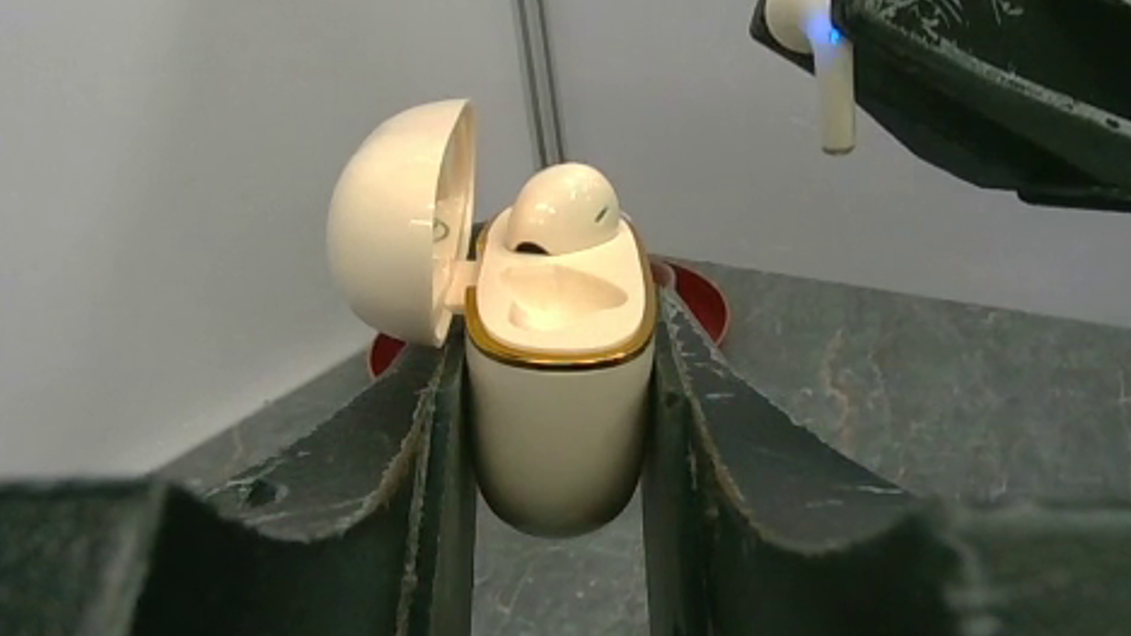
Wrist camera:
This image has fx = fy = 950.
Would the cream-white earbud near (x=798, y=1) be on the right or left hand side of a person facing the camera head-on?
left
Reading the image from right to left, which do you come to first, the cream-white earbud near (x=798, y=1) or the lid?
the cream-white earbud
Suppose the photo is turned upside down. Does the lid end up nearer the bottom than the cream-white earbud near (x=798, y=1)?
no
